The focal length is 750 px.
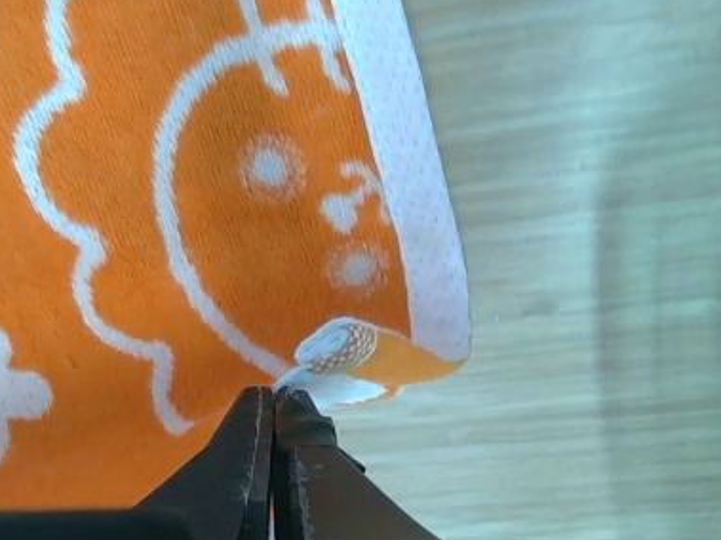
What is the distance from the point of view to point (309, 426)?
0.396 ft

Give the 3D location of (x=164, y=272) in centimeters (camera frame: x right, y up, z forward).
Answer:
(-5.7, -0.1, 21.2)

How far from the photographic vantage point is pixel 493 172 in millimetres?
200

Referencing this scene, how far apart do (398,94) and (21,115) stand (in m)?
0.10

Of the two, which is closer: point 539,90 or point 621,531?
point 539,90

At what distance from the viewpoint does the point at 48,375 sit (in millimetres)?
225

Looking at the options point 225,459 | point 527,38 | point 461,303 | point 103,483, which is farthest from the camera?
point 103,483

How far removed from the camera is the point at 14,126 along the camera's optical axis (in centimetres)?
19.9

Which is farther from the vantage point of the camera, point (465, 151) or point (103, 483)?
point (103, 483)

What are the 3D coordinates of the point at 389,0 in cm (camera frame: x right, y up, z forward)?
(0.6, 6.5, 18.6)

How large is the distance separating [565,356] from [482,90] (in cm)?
7.8

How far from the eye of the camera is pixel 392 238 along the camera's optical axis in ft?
0.68

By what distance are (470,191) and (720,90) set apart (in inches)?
2.48

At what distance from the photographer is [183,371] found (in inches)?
8.73

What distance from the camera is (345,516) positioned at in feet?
0.28

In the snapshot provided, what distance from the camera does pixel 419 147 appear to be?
0.20m

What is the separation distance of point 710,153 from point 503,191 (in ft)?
0.17

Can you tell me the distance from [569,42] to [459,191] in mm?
44

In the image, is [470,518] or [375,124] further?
[470,518]

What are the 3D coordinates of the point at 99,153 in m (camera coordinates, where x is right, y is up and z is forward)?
(-0.072, 0.032, 0.201)

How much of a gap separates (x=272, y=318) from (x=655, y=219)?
10.6 cm

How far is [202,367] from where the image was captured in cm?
22.1

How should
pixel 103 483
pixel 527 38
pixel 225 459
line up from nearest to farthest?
pixel 225 459, pixel 527 38, pixel 103 483
